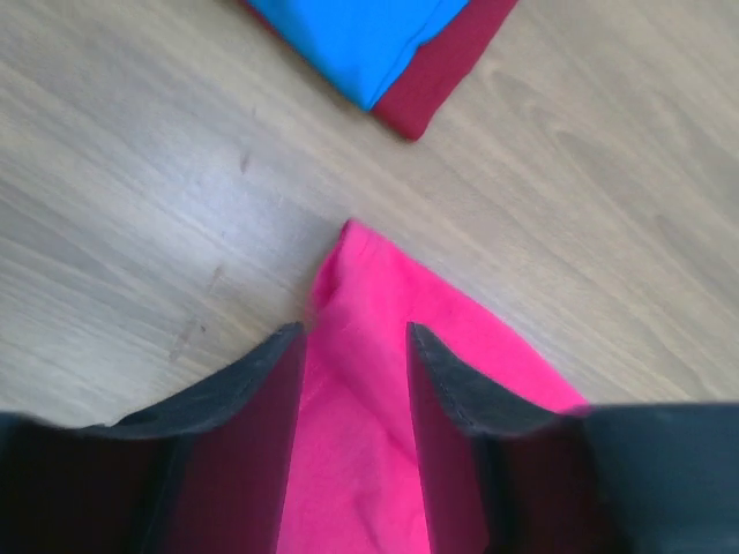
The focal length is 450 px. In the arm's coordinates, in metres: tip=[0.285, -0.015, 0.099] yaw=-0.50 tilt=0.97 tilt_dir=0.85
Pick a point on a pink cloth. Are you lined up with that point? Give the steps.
Pink cloth: pixel (352, 501)
Spot straight below the gripper: (310, 322)
Gap right in the picture ≈ 0.024 m
Gap up in the picture ≈ -0.095 m
Picture right, in the arm's axes = (cos(yaw), sin(yaw)) = (cos(-0.50), sin(-0.50)) = (0.878, -0.479)
Picture up, in the arm's axes = (-sin(yaw), cos(yaw)) = (0.479, 0.878)
Move = gap right * picture right + gap up * picture up = 0.024 * (0.878, -0.479) + (-0.095) * (0.479, 0.878) = (-0.024, -0.095) m
Goal = tip + move = (0.285, -0.015) + (-0.024, -0.095) = (0.261, -0.110) m
Length of the move = sqrt((-0.024)^2 + (-0.095)^2) = 0.098 m
Lined up (within 0.02 m)? 0.098 >= 0.02, so no
